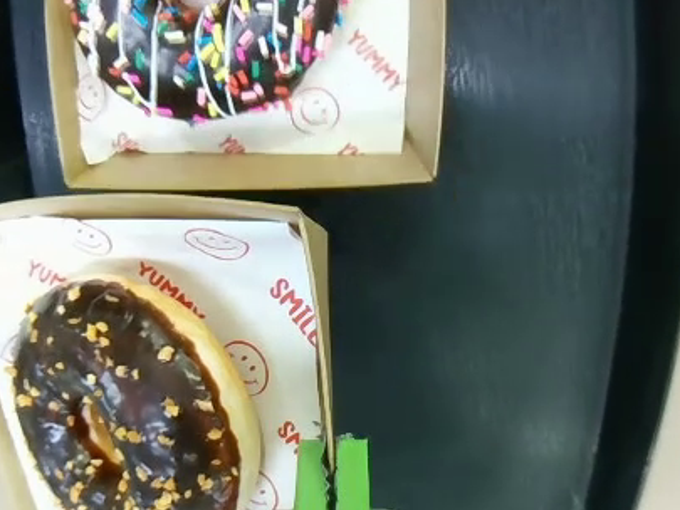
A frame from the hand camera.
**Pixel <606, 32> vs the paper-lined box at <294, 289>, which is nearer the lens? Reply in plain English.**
That would be the paper-lined box at <294, 289>.

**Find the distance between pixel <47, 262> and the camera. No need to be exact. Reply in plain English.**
Maybe 154 millimeters.

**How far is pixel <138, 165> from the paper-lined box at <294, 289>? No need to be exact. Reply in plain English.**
That's roughly 99 millimeters.

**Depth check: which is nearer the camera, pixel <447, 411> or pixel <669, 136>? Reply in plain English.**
Pixel <669, 136> is in front.

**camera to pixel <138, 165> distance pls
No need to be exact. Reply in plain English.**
212 millimeters, roughly.

